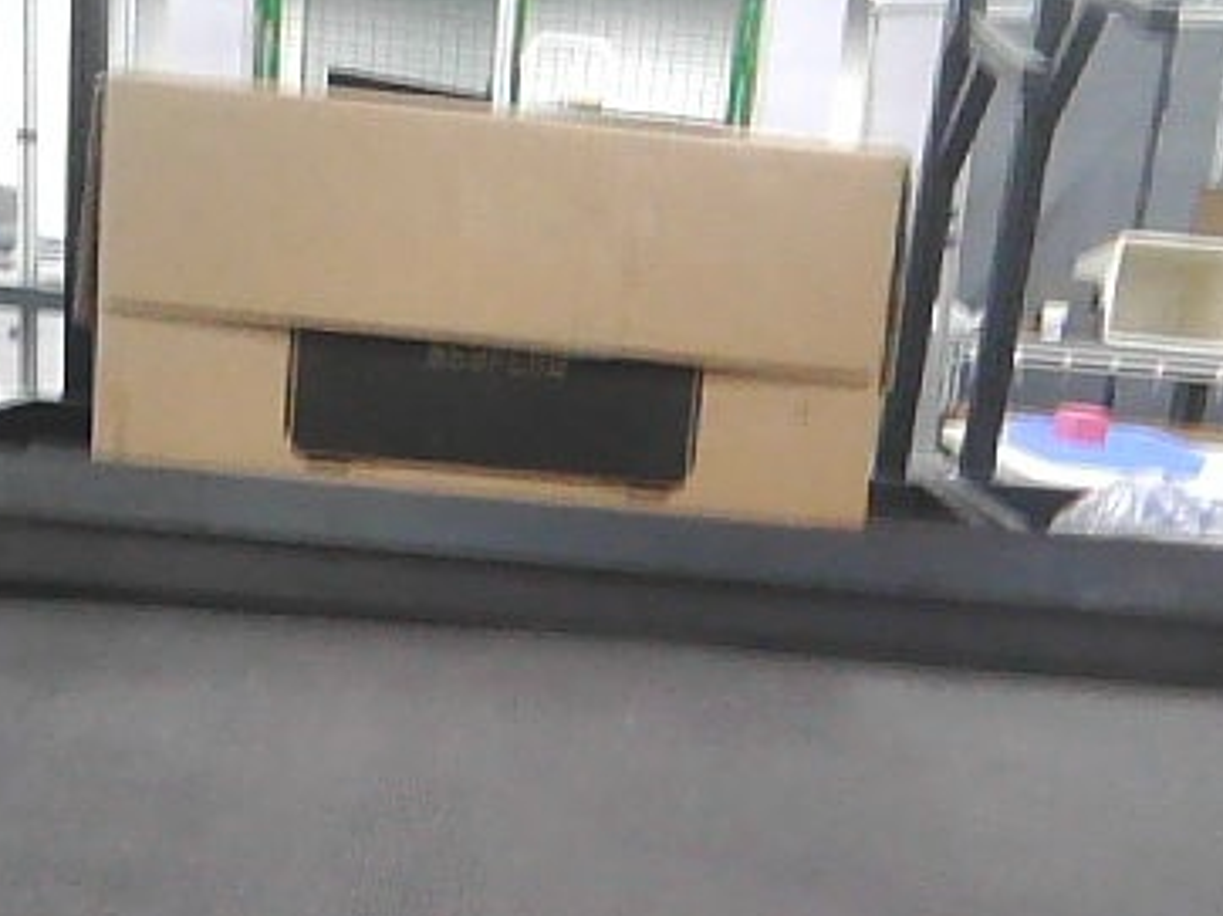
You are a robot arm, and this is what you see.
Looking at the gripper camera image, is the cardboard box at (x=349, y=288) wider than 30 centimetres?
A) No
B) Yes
A)
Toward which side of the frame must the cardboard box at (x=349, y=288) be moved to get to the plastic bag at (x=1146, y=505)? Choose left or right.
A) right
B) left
A)
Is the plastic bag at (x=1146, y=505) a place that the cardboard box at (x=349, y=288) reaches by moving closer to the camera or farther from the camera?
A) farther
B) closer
A)
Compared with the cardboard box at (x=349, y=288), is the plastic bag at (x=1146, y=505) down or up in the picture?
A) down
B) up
A)
